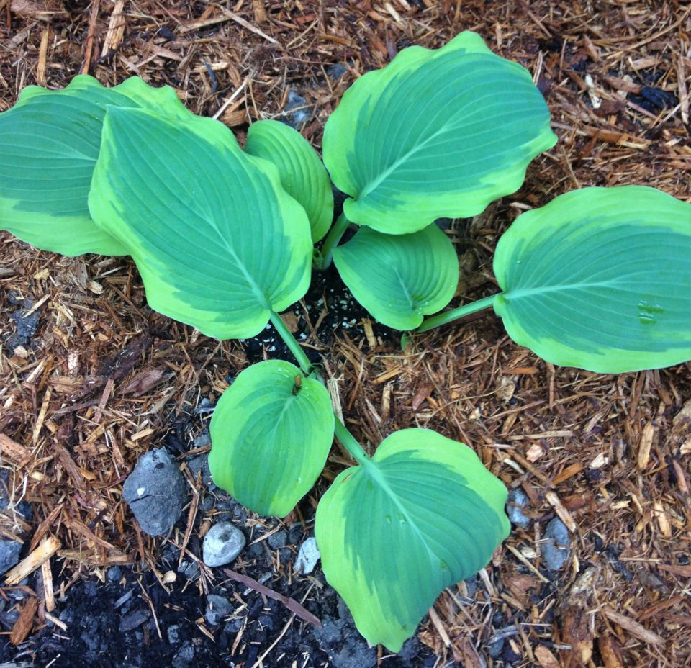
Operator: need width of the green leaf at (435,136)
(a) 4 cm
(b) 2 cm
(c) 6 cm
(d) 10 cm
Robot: (d)
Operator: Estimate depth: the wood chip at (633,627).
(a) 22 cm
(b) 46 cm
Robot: (b)
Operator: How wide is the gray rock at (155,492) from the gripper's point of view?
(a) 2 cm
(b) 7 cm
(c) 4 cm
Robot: (c)
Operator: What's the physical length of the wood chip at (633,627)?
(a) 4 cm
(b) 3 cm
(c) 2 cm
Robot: (a)
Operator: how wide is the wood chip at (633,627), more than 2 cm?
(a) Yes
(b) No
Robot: (b)
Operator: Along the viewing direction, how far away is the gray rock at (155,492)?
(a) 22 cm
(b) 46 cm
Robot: (b)
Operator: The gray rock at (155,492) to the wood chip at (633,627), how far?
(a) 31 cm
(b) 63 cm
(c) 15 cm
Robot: (a)
